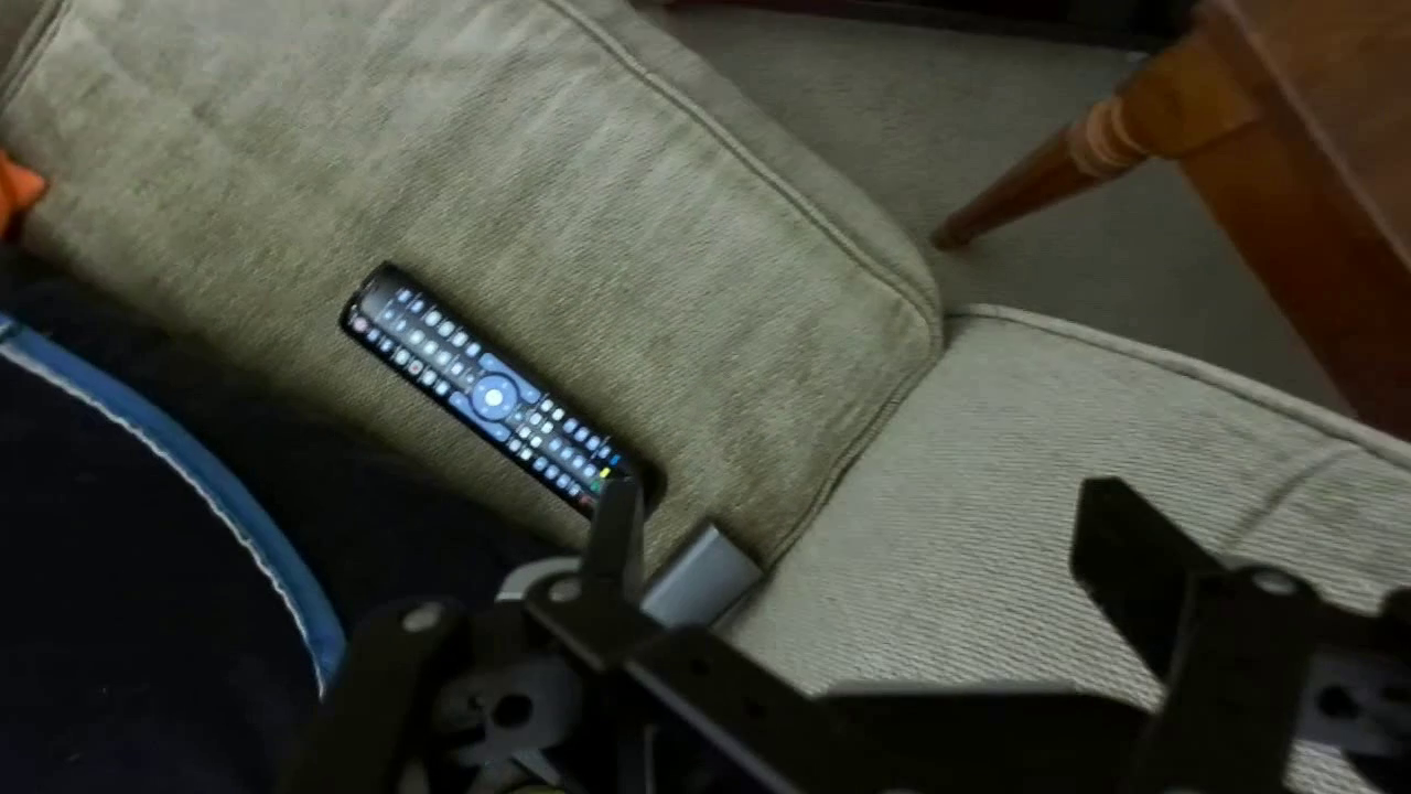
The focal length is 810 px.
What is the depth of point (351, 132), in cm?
48.9
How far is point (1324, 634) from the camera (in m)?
0.108
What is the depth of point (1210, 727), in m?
0.081
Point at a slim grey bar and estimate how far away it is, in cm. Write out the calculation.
Pixel: (706, 575)
Endpoints: (671, 559), (727, 612)
Apparent span = sqrt((727 - 671)^2 + (612 - 559)^2) = 77 px
Real span: about 5.1 cm
Distance = focal length * real span / apparent span = 810 * 5.1 / 77 = 53.6 cm
